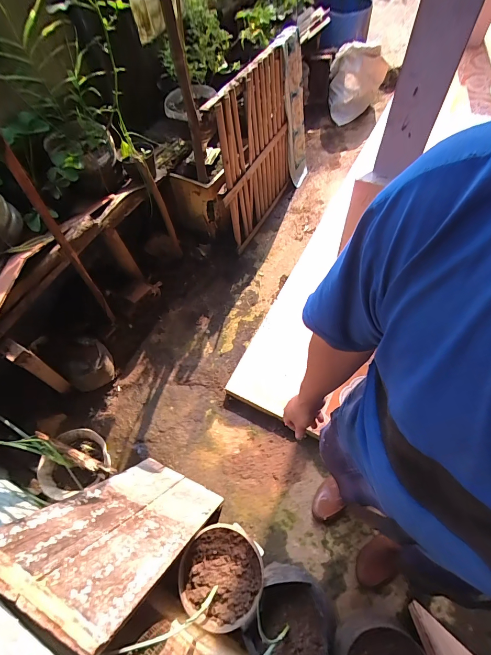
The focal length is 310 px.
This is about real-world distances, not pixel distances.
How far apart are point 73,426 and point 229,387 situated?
0.728 metres

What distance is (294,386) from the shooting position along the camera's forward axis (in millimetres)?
1463

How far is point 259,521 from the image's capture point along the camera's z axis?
119.5 centimetres

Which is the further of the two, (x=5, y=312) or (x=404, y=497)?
(x=5, y=312)

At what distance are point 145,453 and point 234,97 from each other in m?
1.545

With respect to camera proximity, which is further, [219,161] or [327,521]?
[219,161]

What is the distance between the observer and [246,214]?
1.714 metres

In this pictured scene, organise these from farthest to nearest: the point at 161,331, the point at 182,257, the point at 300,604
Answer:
1. the point at 182,257
2. the point at 161,331
3. the point at 300,604

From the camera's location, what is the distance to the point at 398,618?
3.313 feet

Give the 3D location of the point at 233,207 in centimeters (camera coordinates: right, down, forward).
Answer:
(-6.0, -61.1, 159.3)

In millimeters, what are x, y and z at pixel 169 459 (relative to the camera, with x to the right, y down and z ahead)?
(-320, 556, 1318)

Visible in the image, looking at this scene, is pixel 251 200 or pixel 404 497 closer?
pixel 404 497

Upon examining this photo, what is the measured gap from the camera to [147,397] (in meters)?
1.484

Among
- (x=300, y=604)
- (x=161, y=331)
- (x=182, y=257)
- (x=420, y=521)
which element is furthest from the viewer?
(x=182, y=257)

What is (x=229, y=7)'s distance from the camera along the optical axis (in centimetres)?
146.8

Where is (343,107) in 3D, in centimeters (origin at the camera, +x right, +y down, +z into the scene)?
(64.7, -144.7, 205.6)

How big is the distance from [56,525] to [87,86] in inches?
54.44

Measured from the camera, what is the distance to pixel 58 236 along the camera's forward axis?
3.500 ft

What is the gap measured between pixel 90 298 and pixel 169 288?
0.404 metres

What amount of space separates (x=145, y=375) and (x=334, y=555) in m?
1.085

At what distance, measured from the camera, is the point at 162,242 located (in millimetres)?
1699

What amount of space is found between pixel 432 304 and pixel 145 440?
1400 mm

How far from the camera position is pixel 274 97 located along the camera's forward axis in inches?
60.41
